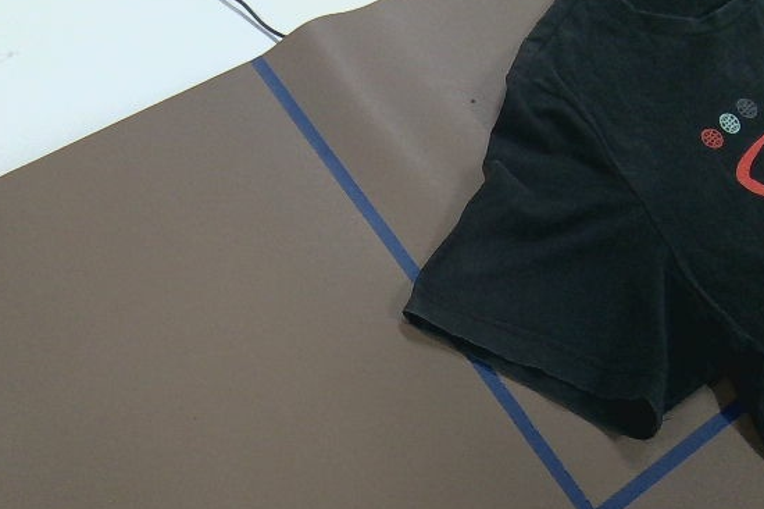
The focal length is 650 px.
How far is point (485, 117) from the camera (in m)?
0.486
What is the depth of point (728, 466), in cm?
41.2
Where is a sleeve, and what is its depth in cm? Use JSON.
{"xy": [554, 283], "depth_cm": 44.2}
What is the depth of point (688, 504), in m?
0.403
